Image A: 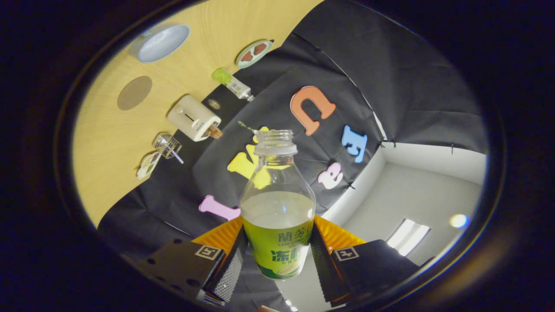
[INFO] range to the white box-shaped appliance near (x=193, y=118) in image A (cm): 39.6
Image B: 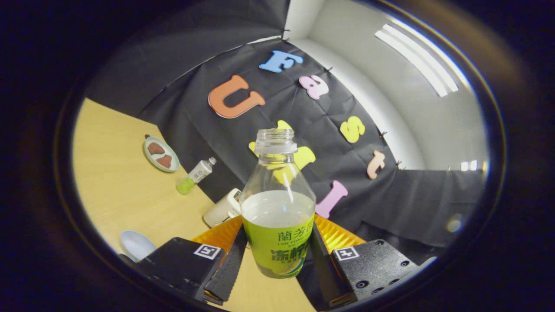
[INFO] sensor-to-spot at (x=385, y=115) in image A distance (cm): 89.7
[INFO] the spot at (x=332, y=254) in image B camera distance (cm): 6.4
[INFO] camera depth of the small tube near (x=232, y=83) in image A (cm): 43.7
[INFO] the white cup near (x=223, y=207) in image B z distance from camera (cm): 43.5
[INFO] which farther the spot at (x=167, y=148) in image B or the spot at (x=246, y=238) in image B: spot at (x=167, y=148) in image B
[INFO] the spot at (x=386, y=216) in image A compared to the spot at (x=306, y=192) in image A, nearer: spot at (x=306, y=192) in image A
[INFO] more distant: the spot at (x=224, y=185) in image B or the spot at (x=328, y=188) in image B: spot at (x=328, y=188) in image B
